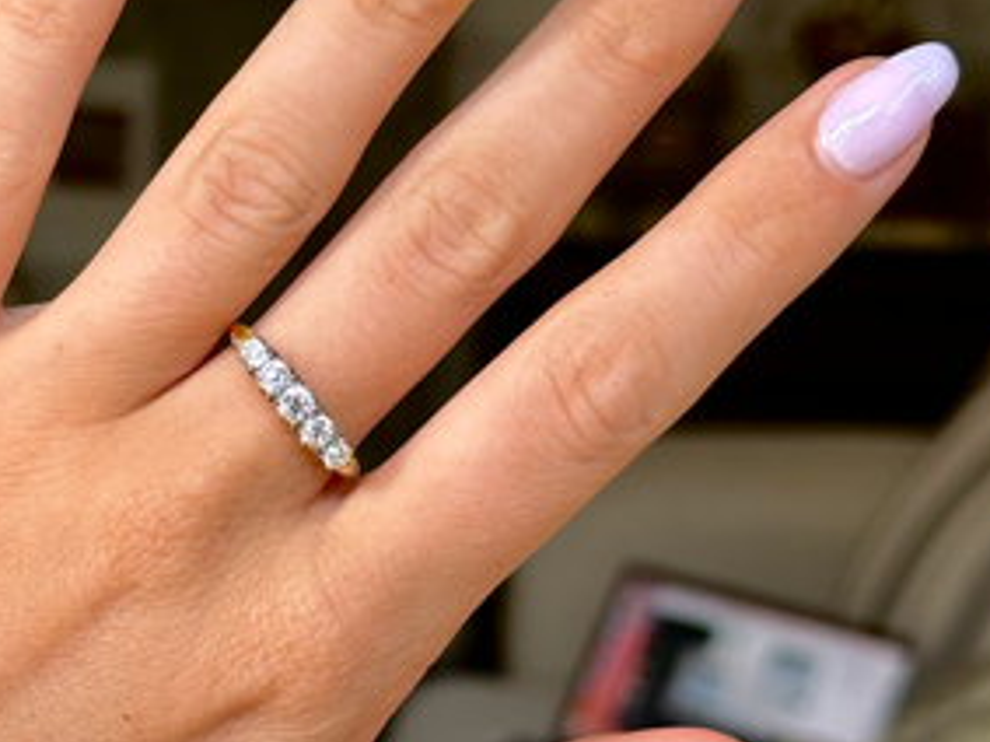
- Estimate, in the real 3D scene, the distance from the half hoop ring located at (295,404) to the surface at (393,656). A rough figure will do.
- around 3 cm
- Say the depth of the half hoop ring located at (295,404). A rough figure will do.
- around 24 cm
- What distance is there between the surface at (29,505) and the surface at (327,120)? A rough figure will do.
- around 5 cm
